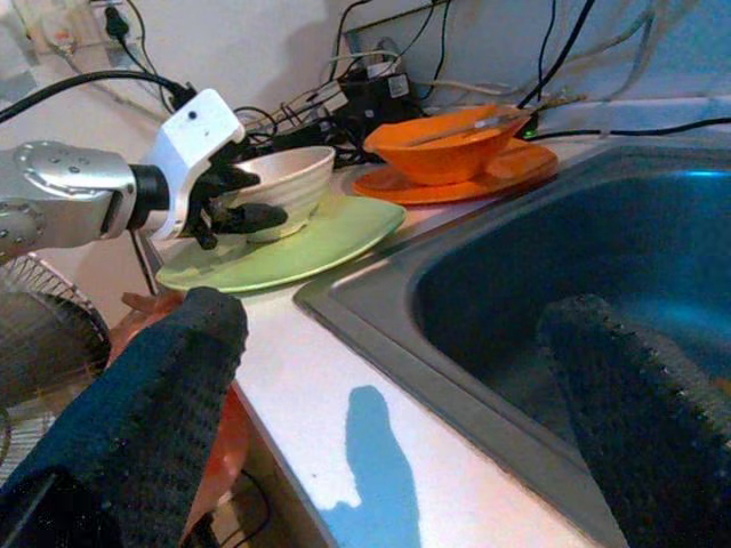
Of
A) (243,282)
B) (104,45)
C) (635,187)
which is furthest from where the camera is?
(104,45)

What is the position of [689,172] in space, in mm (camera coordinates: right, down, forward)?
(301, -89, 422)

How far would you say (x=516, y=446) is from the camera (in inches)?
7.37

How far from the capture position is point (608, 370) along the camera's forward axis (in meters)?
0.078

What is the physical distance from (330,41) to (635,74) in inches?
25.17

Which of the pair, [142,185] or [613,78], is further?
[613,78]

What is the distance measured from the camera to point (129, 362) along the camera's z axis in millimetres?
69

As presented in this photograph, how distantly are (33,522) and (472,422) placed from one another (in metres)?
0.182

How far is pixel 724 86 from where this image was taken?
0.466 m

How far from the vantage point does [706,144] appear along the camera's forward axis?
17.97 inches

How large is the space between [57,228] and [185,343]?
0.890 feet

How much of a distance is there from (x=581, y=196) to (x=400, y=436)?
13.42 inches

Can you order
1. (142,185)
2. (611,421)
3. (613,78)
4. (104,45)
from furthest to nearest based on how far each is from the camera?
(104,45), (613,78), (142,185), (611,421)

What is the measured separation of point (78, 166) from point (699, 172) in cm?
50.7

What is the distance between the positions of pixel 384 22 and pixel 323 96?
0.621 ft

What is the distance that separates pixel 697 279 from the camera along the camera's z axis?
443 mm

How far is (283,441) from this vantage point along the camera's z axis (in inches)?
8.81

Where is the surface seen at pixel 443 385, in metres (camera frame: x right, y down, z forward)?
(0.040, 0.059, 0.231)

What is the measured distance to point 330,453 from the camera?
0.685 ft

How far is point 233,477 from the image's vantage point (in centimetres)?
57.2

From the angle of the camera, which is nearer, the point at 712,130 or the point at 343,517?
the point at 343,517

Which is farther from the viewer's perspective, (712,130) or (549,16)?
(549,16)

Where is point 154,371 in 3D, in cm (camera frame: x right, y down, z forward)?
(-3.0, 1.5, 6.6)
